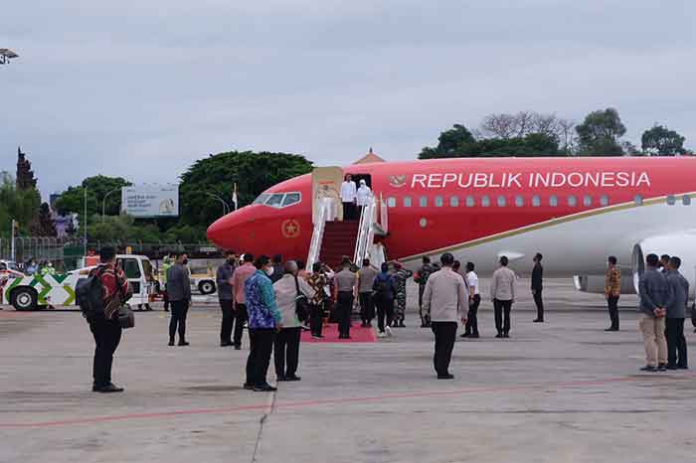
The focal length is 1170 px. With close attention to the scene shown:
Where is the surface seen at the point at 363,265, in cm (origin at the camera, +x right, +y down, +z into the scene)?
(35, 77, 2612)

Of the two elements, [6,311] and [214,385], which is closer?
[214,385]

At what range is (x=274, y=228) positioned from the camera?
33.7 m

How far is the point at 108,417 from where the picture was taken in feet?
39.4

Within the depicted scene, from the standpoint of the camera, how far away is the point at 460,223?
110ft

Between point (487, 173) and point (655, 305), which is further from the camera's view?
point (487, 173)

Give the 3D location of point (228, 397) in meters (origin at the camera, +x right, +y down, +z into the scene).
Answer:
(-1.42, 1.97, 13.78)

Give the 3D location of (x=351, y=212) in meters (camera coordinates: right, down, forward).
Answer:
(0.10, -0.56, 33.69)

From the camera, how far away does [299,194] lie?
1344 inches

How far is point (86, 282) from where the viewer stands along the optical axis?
1465 centimetres

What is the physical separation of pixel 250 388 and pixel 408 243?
19377 mm

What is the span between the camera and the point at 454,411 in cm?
1249

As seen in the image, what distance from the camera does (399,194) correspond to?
1336 inches

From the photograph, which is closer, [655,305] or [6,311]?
[655,305]

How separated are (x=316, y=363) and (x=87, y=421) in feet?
22.9

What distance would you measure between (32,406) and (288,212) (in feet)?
69.5

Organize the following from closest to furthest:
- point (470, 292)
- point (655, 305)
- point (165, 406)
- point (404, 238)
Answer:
point (165, 406) → point (655, 305) → point (470, 292) → point (404, 238)

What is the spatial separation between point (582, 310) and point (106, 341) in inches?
933

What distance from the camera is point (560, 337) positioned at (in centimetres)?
2455

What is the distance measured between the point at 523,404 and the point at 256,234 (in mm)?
21340

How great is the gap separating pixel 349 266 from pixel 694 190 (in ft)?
47.1

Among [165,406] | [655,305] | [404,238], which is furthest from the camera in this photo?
[404,238]

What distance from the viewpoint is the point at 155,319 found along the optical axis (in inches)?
1240
